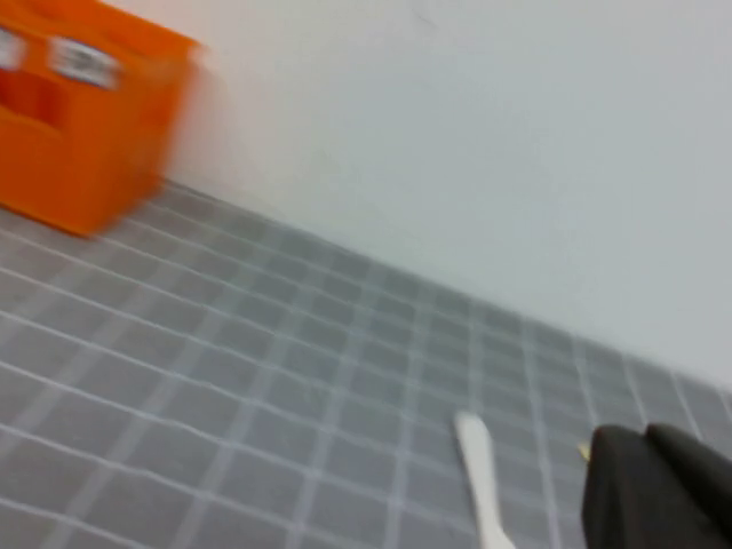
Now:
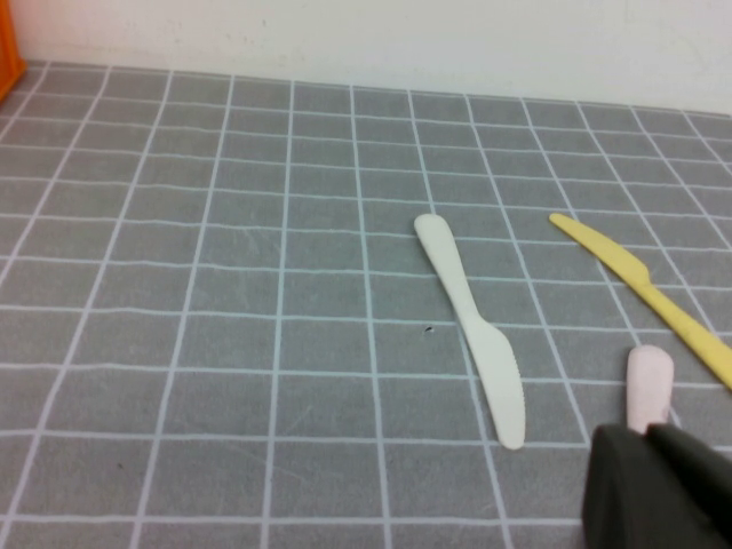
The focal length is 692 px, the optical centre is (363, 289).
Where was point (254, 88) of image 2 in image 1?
[339, 256]
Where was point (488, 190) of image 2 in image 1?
[527, 410]
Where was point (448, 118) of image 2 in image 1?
[503, 332]
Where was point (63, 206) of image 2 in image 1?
[152, 312]
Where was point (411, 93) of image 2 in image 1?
[474, 300]
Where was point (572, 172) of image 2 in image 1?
[608, 416]
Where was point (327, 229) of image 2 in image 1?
[375, 401]
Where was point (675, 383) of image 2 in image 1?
out of view
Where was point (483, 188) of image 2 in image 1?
[522, 406]
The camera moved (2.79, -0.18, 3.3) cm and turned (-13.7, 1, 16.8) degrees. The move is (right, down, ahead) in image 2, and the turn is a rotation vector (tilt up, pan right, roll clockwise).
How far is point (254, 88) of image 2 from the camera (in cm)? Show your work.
In image 1: (339, 256)
Lens distortion: small
Corrected for the turn = (339, 256) rotated by (13.7, -1, -16.8) degrees = (292, 98)
Parallax in x = 292 − 254 = 38 px
Pixels from centre = 292 − 363 = -71 px
Depth = (focal length × move right − pixels from centre × move ahead) ÷ parallax = (692 × 2.79 − (-71) × 3.3) ÷ 38 = (1930.68 − (-234.3)) ÷ 38 = 2164.98 ÷ 38 = 57.0 cm
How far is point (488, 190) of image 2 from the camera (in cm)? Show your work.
In image 1: (527, 410)
Lens distortion: small
Corrected for the turn = (527, 410) rotated by (13.7, -1, -16.8) degrees = (517, 195)
Parallax in x = 517 − 488 = 29 px
Pixels from centre = 517 − 363 = 154 px
Depth = (focal length × move right − pixels from centre × move ahead) ÷ parallax = (692 × 2.79 − 154 × 3.3) ÷ 29 = (1930.68 − 508.2) ÷ 29 = 1422.48 ÷ 29 = 49.1 cm
